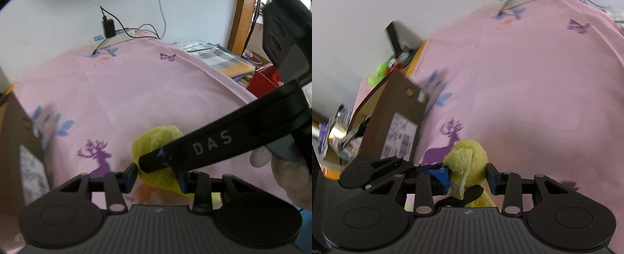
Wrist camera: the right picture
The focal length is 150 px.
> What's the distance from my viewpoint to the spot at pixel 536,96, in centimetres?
Depth: 18.0 centimetres.
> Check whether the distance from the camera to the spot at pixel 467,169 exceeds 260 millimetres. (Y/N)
N
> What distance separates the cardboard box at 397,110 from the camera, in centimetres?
Its depth is about 26.4 centimetres.
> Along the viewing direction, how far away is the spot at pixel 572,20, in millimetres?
Roughly 184 millimetres from the viewpoint.
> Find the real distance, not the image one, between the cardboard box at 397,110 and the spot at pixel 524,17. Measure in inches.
My estimate is 13.9 inches.
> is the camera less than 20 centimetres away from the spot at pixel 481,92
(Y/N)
N
